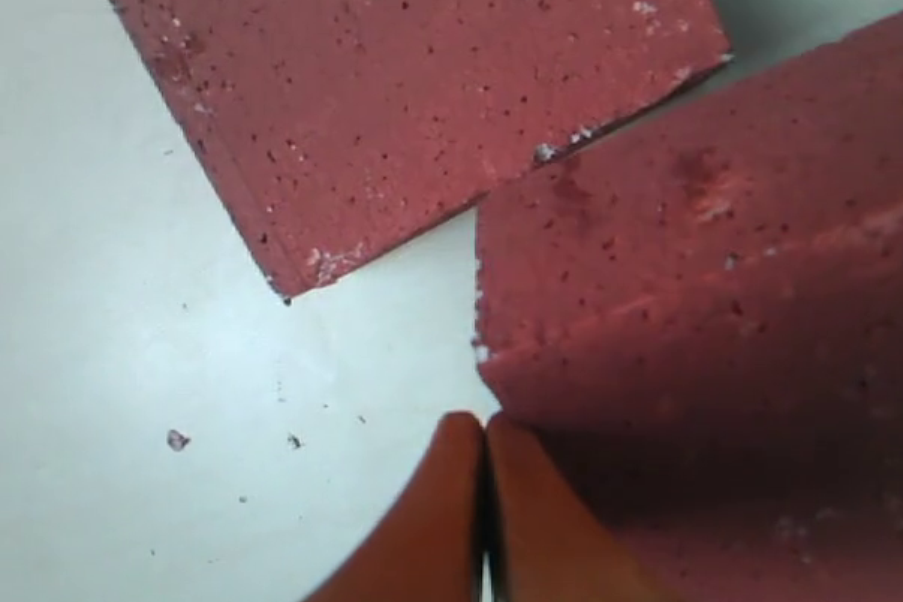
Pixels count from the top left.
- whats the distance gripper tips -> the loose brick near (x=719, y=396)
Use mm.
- approximately 39 mm
